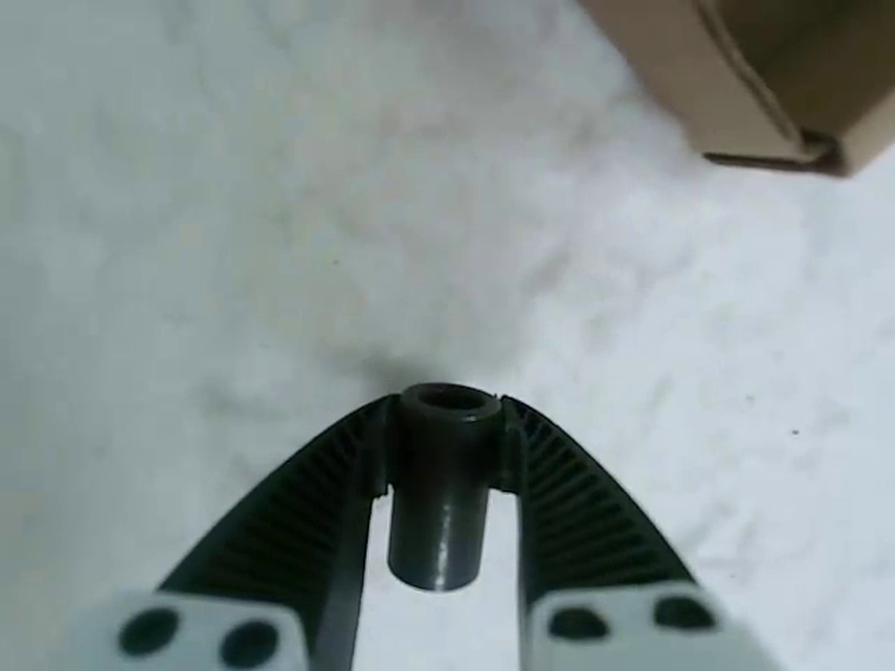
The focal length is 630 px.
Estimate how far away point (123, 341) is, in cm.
13.1
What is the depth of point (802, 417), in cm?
14.7
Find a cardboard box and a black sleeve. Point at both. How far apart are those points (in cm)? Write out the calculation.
Cardboard box: at (727, 83), depth ~ 9.0 cm
Black sleeve: at (445, 503), depth ~ 11.8 cm
Difference in the image plane ~ 7.9 cm
Depth difference = 11.8 - 9.0 = 2.8 cm
Straight-line distance = sqrt(difference in the image plane**2 + depth difference**2) = sqrt(7.9**2 + 2.8**2) = 8.4 cm
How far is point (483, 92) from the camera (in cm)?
12.5
